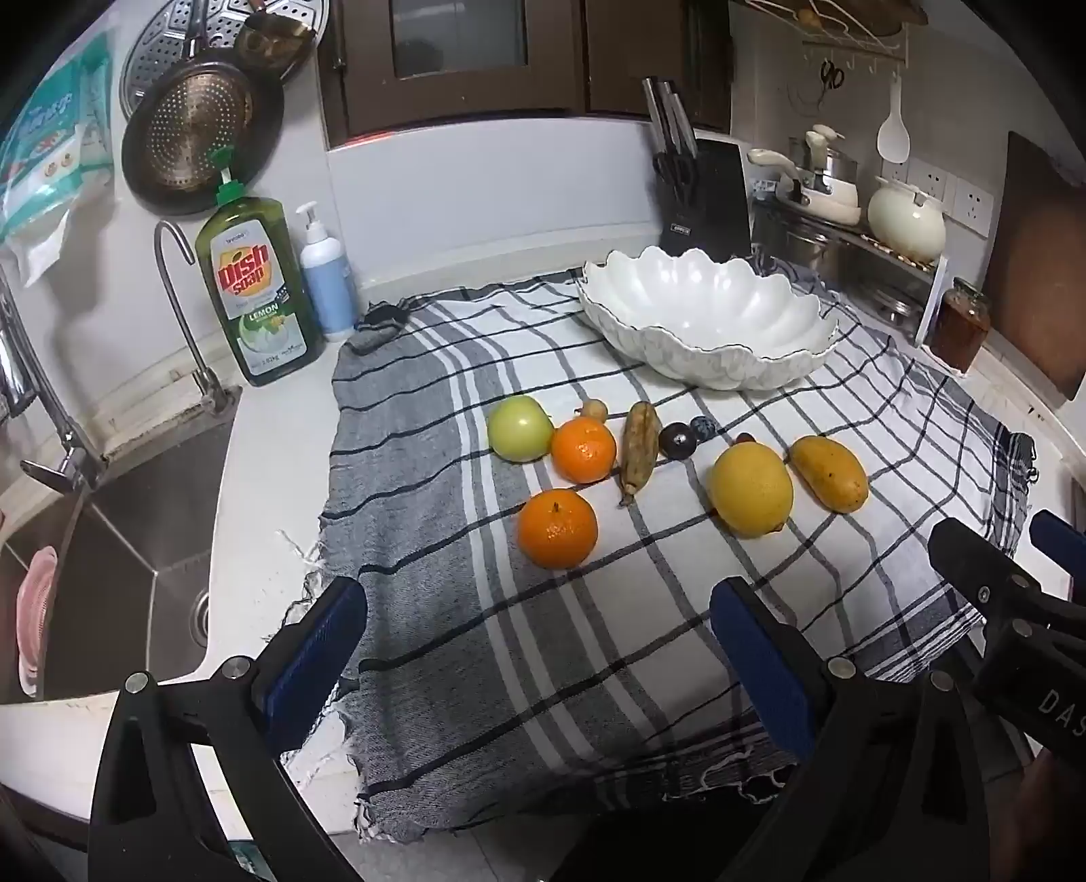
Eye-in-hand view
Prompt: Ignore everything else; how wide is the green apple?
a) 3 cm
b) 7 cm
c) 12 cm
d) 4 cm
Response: d)

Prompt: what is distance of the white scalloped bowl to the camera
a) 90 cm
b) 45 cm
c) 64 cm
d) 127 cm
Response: b)

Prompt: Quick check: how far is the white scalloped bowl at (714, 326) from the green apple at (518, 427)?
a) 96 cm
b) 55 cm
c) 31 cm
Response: c)

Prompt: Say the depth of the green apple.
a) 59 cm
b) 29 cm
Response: b)

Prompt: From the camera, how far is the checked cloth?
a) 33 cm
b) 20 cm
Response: b)

